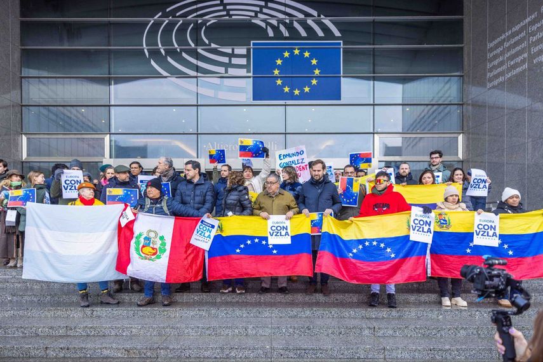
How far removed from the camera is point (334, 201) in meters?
8.07

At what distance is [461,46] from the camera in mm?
16906

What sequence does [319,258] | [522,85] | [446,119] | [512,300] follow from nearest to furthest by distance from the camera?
[512,300], [319,258], [522,85], [446,119]

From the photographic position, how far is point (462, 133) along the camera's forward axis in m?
16.8

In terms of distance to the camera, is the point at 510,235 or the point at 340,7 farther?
the point at 340,7

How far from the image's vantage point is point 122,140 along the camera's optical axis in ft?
55.2

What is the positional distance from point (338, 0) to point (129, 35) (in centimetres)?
775

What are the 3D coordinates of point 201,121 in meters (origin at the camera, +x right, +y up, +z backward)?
(-2.50, 2.12, -16.89)

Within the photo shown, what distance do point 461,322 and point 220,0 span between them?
1437 cm

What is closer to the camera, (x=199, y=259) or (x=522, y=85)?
(x=199, y=259)

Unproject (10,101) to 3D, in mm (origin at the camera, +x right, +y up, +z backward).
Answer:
(-9004, 2749, -16297)

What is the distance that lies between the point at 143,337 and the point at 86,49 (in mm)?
13717

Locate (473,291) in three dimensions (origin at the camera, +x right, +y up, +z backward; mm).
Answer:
(1425, -778, -3334)

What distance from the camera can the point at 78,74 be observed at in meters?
17.2

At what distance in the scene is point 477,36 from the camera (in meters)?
15.8

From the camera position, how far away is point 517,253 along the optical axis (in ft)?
24.7

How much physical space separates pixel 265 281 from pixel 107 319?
2.56m

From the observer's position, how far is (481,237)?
7566 millimetres

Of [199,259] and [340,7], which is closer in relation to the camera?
[199,259]

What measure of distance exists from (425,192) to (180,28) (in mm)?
11512

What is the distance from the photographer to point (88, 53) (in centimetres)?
1722

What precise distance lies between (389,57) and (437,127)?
10.1 ft

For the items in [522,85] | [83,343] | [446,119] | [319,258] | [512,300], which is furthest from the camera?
[446,119]
